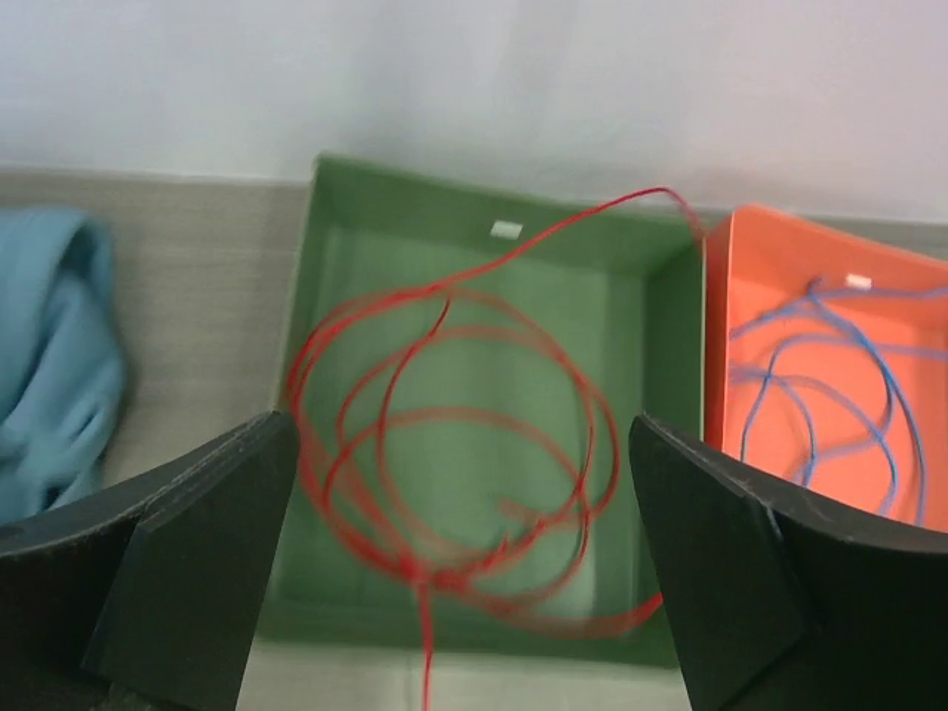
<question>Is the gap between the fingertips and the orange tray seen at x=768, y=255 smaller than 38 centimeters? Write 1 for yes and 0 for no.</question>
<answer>1</answer>
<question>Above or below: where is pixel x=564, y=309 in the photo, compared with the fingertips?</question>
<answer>Above</answer>
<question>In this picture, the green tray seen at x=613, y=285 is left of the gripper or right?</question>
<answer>Right</answer>
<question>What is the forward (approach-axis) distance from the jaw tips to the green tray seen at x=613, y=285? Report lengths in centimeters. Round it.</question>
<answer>16 centimeters</answer>
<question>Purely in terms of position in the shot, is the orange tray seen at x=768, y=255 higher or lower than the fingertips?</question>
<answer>Higher</answer>
